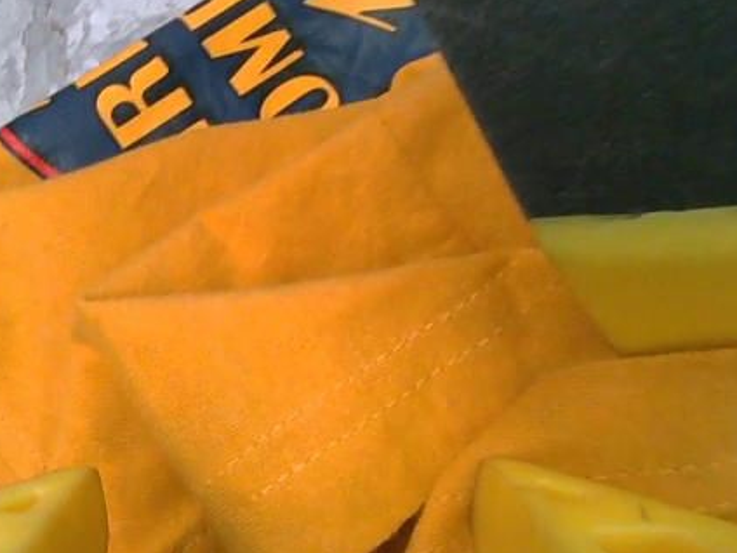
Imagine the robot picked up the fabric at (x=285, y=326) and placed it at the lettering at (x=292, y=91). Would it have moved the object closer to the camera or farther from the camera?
farther
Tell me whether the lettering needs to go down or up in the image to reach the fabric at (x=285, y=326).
down
